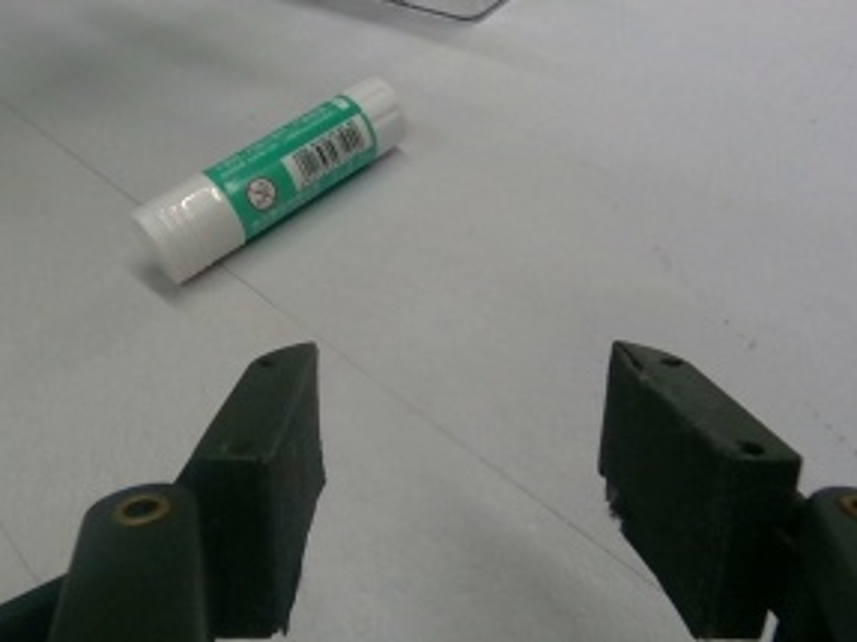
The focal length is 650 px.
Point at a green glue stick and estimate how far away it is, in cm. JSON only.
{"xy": [201, 219], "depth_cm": 19.5}
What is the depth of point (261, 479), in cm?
7.4
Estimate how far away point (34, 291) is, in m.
0.215
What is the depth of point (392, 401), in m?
0.170
